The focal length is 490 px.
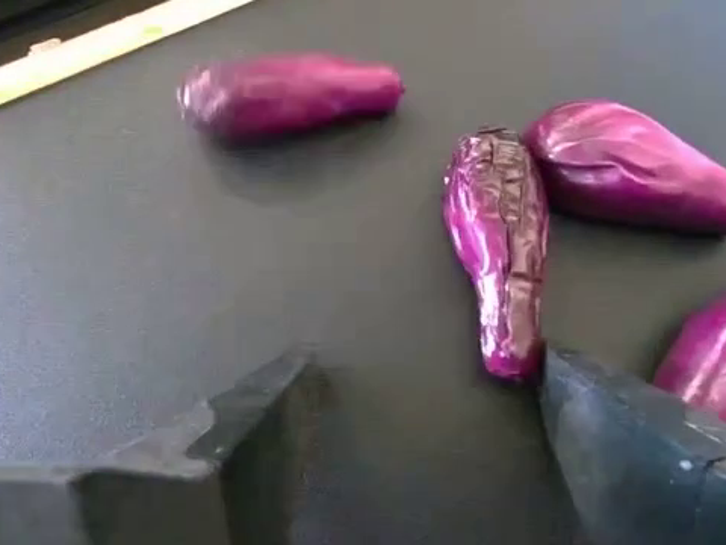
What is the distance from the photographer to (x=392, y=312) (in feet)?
0.377

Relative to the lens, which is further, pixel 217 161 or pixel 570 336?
pixel 217 161

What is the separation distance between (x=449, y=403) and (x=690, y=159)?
0.079 meters

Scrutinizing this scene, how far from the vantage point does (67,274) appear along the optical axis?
12.5 centimetres

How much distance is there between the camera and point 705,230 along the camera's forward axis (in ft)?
0.378

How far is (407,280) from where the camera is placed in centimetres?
11.8

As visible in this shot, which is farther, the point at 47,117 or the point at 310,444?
the point at 47,117

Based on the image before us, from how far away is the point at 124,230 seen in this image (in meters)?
0.129

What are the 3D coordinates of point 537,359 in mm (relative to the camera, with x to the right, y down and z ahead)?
(37, 18, 101)

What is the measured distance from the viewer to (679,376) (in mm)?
95

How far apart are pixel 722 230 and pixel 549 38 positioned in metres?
0.077

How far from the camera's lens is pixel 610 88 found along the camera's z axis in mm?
139

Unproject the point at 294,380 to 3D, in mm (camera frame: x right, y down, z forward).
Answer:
(-12, 19, 85)

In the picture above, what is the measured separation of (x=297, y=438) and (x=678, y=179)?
10.1 centimetres

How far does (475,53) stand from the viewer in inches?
5.81

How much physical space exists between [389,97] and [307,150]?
2.7cm
